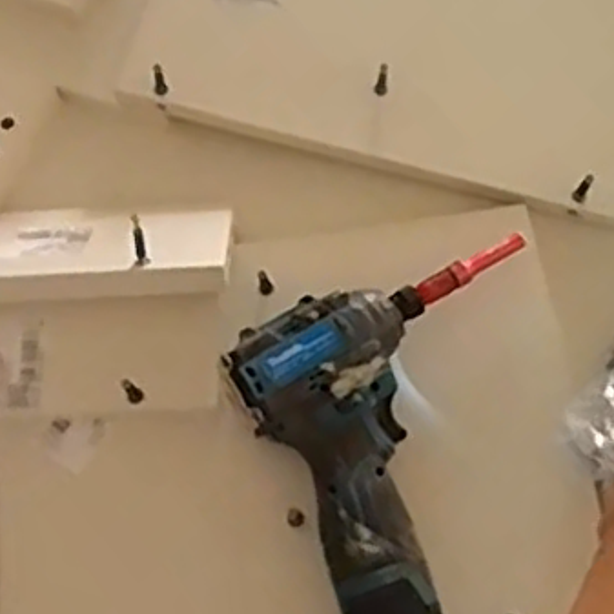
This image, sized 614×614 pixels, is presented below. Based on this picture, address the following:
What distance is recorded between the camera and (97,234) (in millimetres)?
668

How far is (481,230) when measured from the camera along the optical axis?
0.688 m

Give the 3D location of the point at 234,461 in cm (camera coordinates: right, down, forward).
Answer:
(-4.3, 9.1, 64.3)

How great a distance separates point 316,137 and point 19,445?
0.905ft

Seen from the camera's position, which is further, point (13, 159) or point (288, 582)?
point (13, 159)

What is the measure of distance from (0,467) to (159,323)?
128mm

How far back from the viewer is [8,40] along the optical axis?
73.3 cm

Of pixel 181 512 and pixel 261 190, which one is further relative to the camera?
pixel 261 190

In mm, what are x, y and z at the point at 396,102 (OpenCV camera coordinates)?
(61, -140, 715)

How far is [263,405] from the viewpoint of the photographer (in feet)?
1.958

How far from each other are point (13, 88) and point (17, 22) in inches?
1.92

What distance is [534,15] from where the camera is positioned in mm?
749

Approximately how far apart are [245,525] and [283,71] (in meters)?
0.304

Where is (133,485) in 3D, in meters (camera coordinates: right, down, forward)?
(-0.104, 0.106, 0.651)

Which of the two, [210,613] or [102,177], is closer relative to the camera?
[210,613]

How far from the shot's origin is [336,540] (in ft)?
1.912

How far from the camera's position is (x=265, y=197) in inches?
28.23

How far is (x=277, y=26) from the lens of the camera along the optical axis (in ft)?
2.395

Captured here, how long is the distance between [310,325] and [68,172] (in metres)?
0.229

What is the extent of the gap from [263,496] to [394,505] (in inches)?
3.51

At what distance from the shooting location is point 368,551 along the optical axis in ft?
1.881
